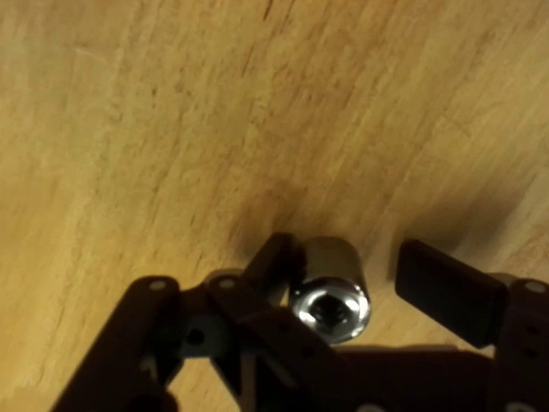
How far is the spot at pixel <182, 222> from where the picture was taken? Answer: Approximately 15.7 cm.
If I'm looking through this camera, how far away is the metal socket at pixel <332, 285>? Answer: Approximately 13.0 cm.
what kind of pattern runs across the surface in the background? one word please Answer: woodgrain
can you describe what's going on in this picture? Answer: a black gripper is reaching in from the bottom of the view, with its two fingers apart. a shiny, hollow metal piece sits between them, right by the left finger. the rest of the view is a light brown wooden surface with some soft shadows.
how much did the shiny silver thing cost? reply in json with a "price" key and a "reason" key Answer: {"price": null, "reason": "can't tell the price from a photo"}
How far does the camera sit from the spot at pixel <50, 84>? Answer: Approximately 14.2 cm.
